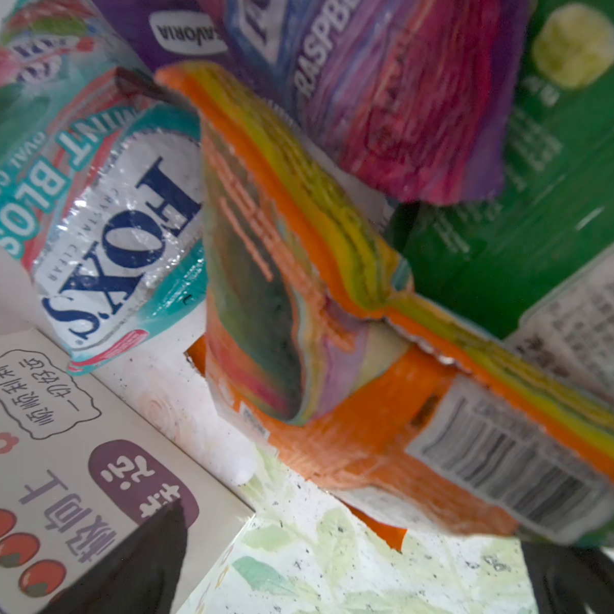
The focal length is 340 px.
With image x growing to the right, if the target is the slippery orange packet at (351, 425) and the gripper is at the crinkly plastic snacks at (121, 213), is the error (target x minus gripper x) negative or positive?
positive
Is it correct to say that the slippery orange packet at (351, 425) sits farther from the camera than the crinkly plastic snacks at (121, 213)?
no
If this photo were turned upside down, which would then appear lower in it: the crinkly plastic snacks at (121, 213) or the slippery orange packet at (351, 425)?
the crinkly plastic snacks
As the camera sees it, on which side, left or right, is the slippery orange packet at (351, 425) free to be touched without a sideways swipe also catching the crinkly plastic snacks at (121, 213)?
right
